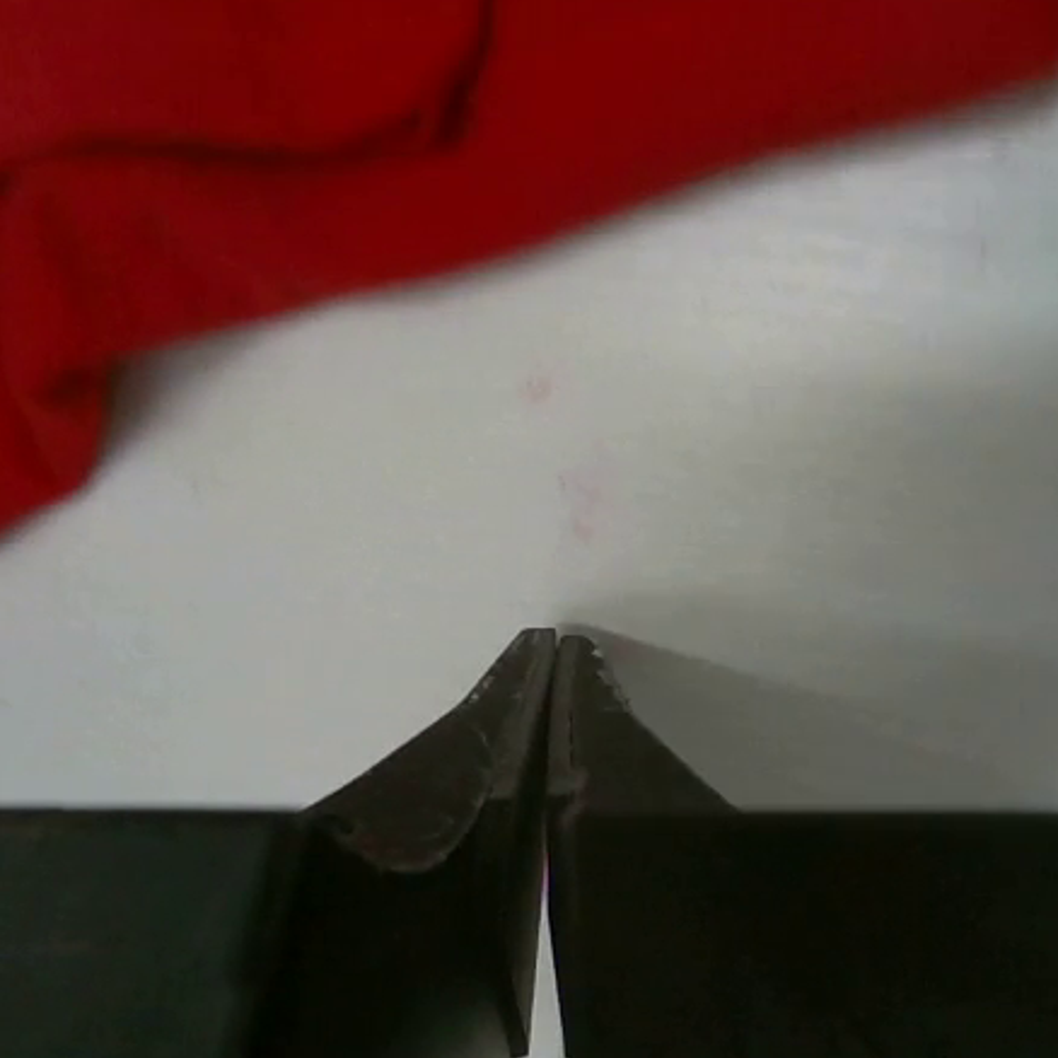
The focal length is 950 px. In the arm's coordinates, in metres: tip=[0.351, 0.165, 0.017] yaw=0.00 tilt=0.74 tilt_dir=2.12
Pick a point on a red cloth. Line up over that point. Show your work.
Red cloth: pixel (92, 163)
Where the gripper would land: (567, 653)
Offset right in the picture ≈ -0.085 m
Offset up in the picture ≈ 0.077 m
Picture right, in the arm's axes = (cos(yaw), sin(yaw)) = (cos(0.00), sin(0.00)) = (1.000, 0.000)
Picture up, in the arm's axes = (-sin(yaw), cos(yaw)) = (0.000, 1.000)
Move = offset right * picture right + offset up * picture up = -0.085 * (1.000, 0.000) + 0.077 * (0.000, 1.000) = (-0.085, 0.077) m
New position = tip + move = (0.351, 0.165) + (-0.085, 0.077) = (0.266, 0.242) m
Length of the move = sqrt((-0.085)^2 + 0.077^2) = 0.115 m
Lined up before the move (within 0.02 m)? 0.115 >= 0.02, so no
